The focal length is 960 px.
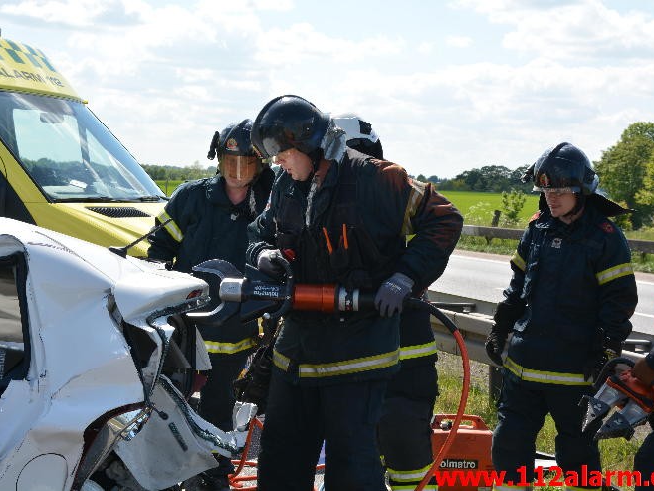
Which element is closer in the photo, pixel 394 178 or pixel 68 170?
pixel 394 178

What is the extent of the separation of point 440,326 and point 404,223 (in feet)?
10.4

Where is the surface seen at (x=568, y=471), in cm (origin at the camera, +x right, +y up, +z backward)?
(119, -111, -474)

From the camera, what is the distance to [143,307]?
10.3 feet

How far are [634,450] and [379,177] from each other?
10.1ft

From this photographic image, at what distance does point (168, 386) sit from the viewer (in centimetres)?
341

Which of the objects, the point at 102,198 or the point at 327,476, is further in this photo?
the point at 102,198

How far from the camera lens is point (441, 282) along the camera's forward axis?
18.4 meters

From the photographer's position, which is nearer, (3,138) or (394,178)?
(394,178)

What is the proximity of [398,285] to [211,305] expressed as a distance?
1.25m

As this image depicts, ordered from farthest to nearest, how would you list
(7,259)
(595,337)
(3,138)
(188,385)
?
(3,138) → (595,337) → (188,385) → (7,259)

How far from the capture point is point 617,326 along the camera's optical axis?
4.59 m

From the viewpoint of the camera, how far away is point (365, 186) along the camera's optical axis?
3.83 meters

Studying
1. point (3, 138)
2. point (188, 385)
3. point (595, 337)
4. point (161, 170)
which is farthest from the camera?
point (161, 170)

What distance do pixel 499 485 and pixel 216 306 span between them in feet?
5.63

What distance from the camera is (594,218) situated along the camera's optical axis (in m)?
4.84

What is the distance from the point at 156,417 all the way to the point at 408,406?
153 centimetres

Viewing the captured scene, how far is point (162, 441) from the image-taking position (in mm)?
3413

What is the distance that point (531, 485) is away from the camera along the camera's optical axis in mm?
4904

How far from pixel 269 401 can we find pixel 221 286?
57cm

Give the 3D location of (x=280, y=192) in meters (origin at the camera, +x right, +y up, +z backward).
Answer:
(-0.20, 0.23, -4.11)

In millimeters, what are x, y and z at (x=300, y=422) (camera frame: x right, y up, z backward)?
(-111, -729, -3954)

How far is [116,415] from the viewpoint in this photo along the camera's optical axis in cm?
303
